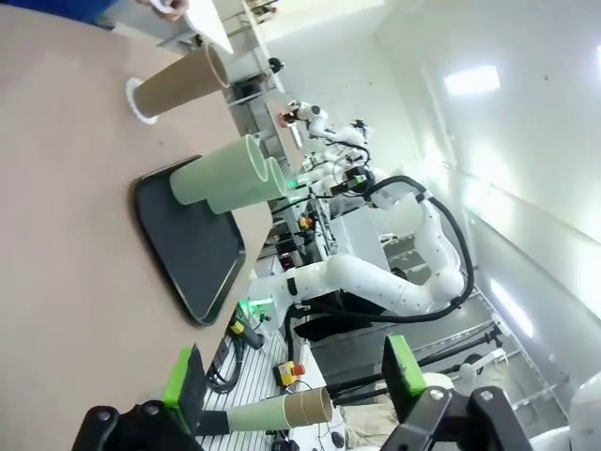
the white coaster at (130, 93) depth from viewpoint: 51 cm
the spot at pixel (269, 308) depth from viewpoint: 108 cm
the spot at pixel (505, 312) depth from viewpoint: 349 cm
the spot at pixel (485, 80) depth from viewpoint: 264 cm
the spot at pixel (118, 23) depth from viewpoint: 211 cm
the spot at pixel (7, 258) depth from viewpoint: 22 cm
